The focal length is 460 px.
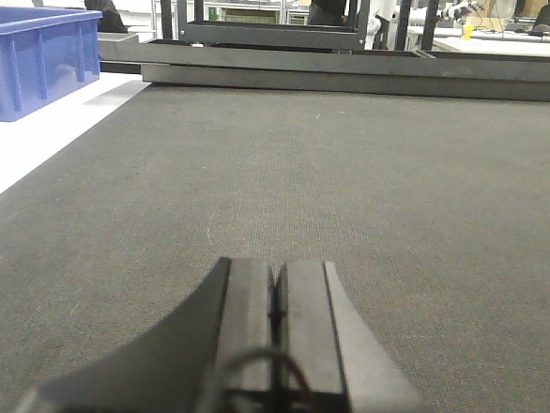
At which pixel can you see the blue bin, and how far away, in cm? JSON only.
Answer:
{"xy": [27, 58], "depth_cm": 77.6}

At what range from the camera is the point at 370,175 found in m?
0.581

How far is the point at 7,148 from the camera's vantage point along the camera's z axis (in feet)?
2.078

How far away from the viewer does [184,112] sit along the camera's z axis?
81.2cm

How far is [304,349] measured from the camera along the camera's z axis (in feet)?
0.270

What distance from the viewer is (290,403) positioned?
0.250 ft

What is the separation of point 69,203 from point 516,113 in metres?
0.821

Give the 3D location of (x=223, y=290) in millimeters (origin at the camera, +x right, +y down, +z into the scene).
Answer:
(-11, 17, 96)

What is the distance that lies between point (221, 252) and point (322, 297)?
306mm

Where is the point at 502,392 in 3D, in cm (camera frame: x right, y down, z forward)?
(13.2, 10.8, 27.7)

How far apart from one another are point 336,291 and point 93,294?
0.281 m

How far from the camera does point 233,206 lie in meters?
0.486

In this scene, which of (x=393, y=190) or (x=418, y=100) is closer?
(x=393, y=190)

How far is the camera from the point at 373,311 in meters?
0.335

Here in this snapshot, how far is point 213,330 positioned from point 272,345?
1.1cm

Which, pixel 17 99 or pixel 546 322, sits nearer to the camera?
pixel 546 322

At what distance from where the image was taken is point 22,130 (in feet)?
2.390

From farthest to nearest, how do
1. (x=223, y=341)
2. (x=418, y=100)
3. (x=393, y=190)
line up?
(x=418, y=100) > (x=393, y=190) > (x=223, y=341)
